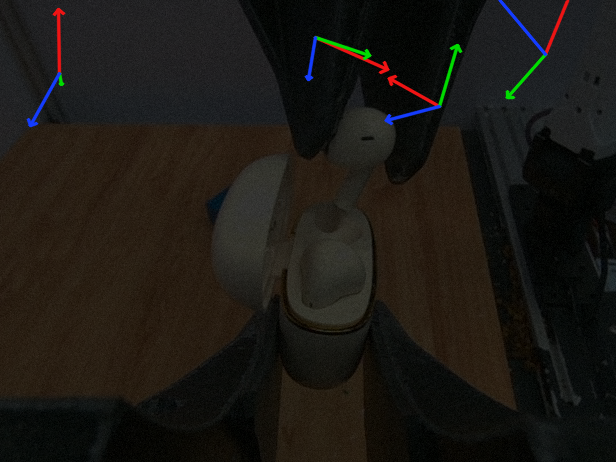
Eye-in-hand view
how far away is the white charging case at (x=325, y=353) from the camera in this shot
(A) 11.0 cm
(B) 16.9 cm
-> A
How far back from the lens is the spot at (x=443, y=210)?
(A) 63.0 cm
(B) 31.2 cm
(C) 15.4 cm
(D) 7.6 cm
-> A
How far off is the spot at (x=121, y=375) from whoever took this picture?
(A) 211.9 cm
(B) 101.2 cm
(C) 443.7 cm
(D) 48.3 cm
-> D
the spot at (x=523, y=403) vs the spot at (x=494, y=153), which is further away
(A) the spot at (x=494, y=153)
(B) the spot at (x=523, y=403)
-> A
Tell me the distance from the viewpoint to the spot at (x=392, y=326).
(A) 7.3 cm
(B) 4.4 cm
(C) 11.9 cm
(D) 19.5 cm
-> C
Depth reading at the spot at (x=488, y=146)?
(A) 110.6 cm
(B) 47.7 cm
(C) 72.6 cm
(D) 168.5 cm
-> C
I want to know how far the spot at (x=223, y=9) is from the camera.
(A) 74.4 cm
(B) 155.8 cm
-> A
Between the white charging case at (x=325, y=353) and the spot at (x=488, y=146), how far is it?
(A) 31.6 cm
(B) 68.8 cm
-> B
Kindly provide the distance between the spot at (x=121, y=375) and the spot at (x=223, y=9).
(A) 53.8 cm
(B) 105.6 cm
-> A
